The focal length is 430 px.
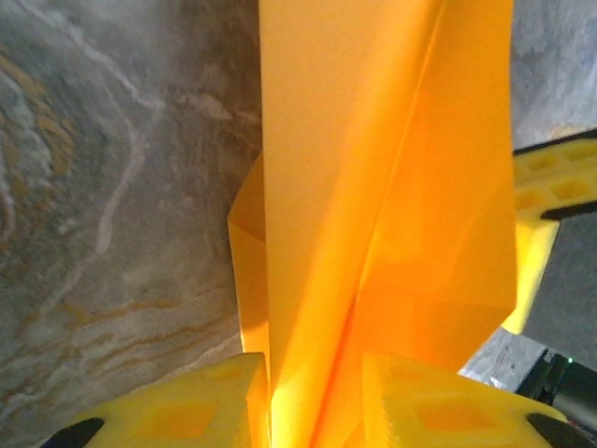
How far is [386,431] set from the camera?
66mm

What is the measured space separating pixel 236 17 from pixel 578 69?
19.4 cm

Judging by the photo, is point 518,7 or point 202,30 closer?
point 202,30

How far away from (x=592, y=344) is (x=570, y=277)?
0.074 feet

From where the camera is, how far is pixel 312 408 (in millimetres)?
110

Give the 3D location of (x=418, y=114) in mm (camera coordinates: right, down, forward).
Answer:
(30, -27, 103)

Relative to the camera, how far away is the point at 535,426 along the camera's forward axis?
59 mm

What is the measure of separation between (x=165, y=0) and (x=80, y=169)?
1.09 inches

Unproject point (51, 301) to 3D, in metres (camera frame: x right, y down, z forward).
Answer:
(-0.038, 0.012, 0.065)

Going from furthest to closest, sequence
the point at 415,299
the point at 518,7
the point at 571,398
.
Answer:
the point at 571,398
the point at 518,7
the point at 415,299

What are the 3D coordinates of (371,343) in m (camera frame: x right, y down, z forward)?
(0.019, 0.031, 0.110)

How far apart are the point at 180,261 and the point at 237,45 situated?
0.040 meters

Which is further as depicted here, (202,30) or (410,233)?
(410,233)

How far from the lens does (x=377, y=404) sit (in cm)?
7.1

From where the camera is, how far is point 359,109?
89 mm

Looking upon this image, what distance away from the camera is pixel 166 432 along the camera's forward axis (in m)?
0.066

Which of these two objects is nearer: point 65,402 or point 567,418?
point 65,402

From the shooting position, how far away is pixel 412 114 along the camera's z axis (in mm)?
104

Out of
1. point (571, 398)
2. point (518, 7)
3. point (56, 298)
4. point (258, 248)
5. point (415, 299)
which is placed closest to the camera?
point (56, 298)

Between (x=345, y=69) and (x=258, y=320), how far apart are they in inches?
2.21

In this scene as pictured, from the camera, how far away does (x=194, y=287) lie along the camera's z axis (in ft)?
0.273

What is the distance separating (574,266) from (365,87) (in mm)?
68

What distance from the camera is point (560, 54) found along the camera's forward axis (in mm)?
175
